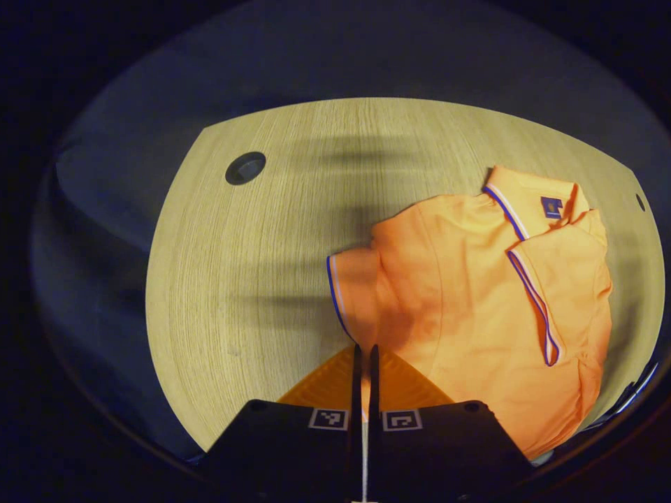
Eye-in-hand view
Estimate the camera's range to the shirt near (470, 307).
162 mm
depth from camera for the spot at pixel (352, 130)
247 mm
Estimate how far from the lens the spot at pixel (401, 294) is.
177 mm
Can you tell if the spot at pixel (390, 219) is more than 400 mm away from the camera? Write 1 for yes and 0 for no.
0
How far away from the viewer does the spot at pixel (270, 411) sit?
63 mm
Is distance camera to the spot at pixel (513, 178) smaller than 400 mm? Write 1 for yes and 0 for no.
1
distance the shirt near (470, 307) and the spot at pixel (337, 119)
302 mm
